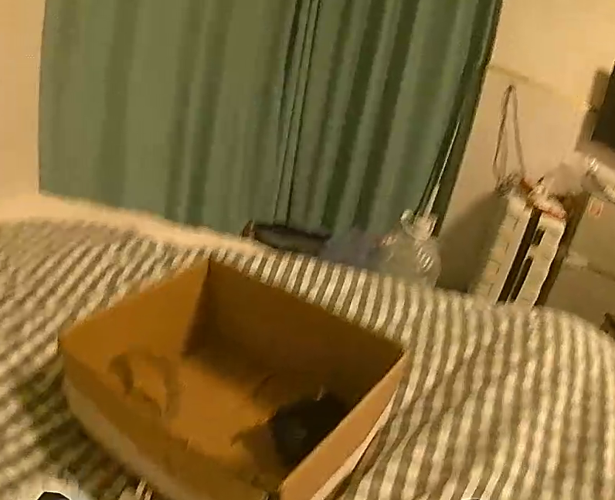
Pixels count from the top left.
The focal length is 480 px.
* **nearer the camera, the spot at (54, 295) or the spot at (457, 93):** the spot at (54, 295)
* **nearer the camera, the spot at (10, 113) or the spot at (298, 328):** the spot at (298, 328)
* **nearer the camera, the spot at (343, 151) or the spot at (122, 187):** the spot at (122, 187)
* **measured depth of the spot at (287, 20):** 2.20 m
